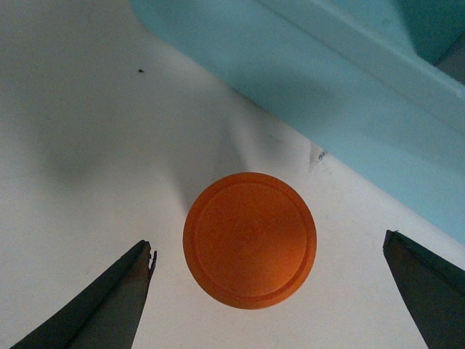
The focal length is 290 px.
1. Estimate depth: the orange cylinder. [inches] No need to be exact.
About 4 inches.
